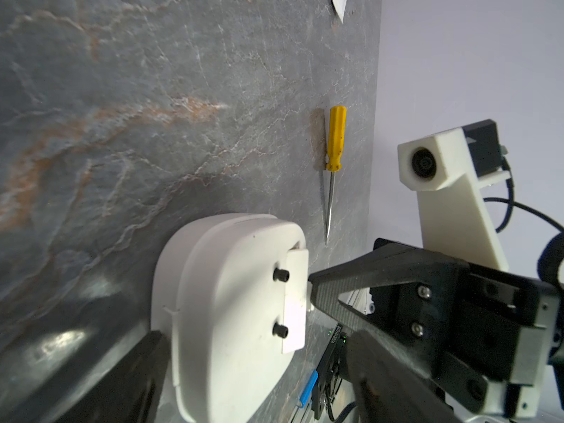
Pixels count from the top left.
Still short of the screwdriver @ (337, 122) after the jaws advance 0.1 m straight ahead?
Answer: yes
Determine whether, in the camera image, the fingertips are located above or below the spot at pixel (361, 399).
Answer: above
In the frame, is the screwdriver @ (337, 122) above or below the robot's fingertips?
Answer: above
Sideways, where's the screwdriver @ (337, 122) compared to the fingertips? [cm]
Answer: right: 9.2
